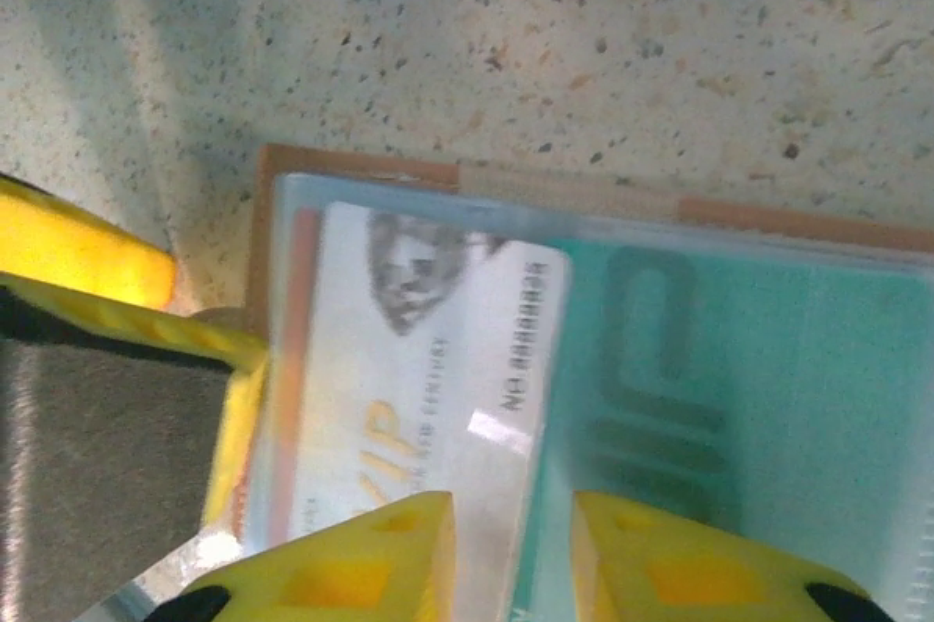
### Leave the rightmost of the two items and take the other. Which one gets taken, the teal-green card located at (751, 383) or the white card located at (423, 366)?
the white card

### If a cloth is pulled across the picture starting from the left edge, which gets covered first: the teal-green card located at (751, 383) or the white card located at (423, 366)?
the white card

